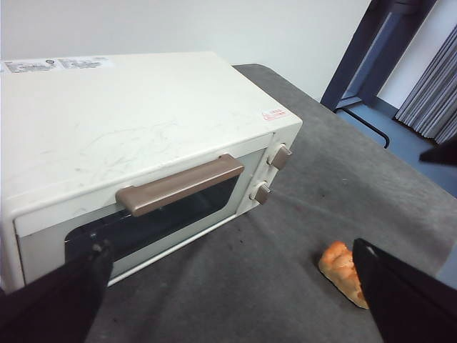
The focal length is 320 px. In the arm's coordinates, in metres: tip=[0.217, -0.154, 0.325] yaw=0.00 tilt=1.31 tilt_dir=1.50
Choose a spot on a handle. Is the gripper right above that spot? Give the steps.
Handle: at (180, 184)
Going straight down, the gripper lands: below the picture
Gap right in the picture ~ -0.027 m
Gap up in the picture ~ 0.156 m
Picture right, in the arm's axes = (cos(yaw), sin(yaw)) = (cos(0.00), sin(0.00)) = (1.000, 0.000)
Picture up, in the arm's axes = (-sin(yaw), cos(yaw)) = (0.000, 1.000)
Move = gap right * picture right + gap up * picture up = -0.027 * (1.000, 0.000) + 0.156 * (0.000, 1.000) = (-0.027, 0.156) m
Target = tip + move = (0.217, -0.154) + (-0.027, 0.156) = (0.190, 0.002) m
Distance to move = sqrt((-0.027)**2 + 0.156**2) = 0.158 m
Lined up (within 0.02 m)? 0.158 >= 0.02, so no
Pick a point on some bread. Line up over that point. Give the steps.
Bread: at (344, 271)
Going straight down, the gripper lands: below the picture
Gap right in the picture ~ 0.236 m
Gap up in the picture ~ 0.227 m
Picture right, in the arm's axes = (cos(yaw), sin(yaw)) = (cos(0.00), sin(0.00)) = (1.000, 0.000)
Picture up, in the arm's axes = (-sin(yaw), cos(yaw)) = (0.000, 1.000)
Move = gap right * picture right + gap up * picture up = 0.236 * (1.000, 0.000) + 0.227 * (0.000, 1.000) = (0.236, 0.227) m
Target = tip + move = (0.217, -0.154) + (0.236, 0.227) = (0.453, 0.073) m
Distance to move = sqrt(0.236**2 + 0.227**2) = 0.327 m
Lined up before the move (within 0.02 m)? 0.327 >= 0.02, so no
